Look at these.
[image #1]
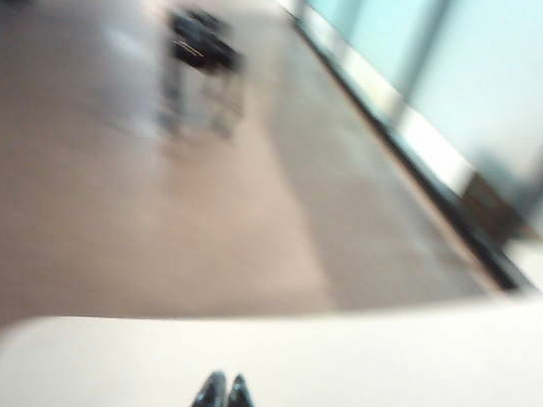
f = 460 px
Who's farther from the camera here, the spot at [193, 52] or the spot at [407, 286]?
the spot at [193, 52]

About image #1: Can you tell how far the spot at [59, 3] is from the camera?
approx. 3.3 metres

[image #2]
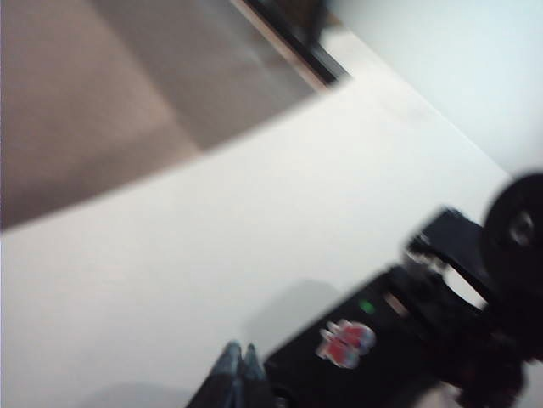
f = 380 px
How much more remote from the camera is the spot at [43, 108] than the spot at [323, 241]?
approx. 0.9 metres

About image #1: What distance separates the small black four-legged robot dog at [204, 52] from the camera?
approx. 1.9 metres

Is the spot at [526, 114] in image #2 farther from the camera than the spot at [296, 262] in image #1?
nope

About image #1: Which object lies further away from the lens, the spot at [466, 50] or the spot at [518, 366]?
the spot at [466, 50]

